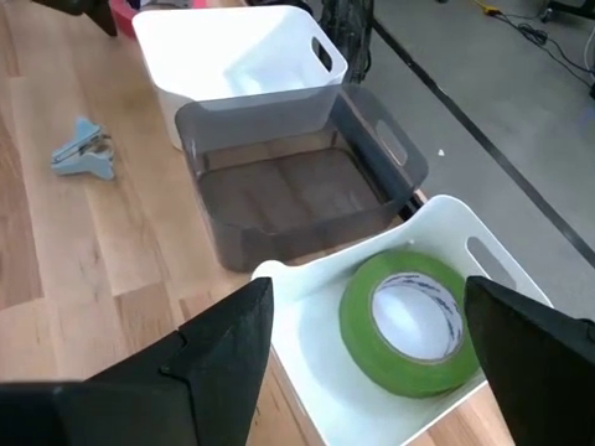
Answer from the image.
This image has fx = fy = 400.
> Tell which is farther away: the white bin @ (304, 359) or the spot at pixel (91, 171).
The spot at pixel (91, 171)
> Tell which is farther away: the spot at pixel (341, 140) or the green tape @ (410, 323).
The spot at pixel (341, 140)
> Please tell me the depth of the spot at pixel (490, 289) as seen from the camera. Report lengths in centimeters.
Around 9.1cm
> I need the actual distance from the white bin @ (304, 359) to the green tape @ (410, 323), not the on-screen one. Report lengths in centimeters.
Around 9.6cm
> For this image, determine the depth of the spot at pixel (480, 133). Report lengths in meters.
Around 1.963m
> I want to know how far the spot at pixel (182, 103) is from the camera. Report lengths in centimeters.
Around 36.9cm
